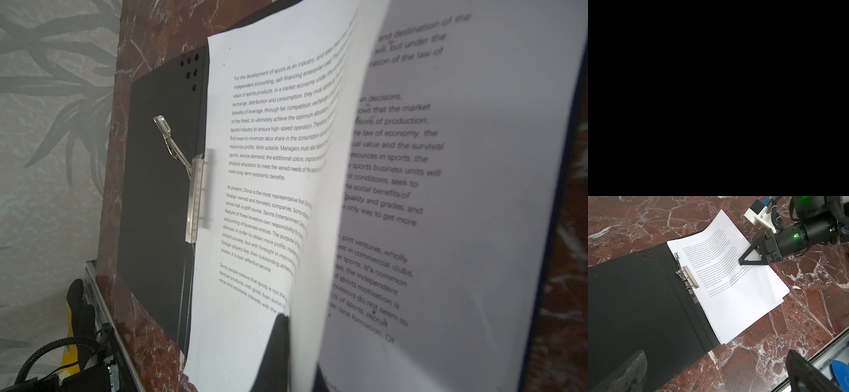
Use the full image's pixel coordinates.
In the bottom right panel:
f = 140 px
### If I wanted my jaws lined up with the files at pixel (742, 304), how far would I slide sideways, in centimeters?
Approximately 7.3 centimeters to the right.

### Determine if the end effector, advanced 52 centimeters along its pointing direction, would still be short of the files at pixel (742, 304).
nope

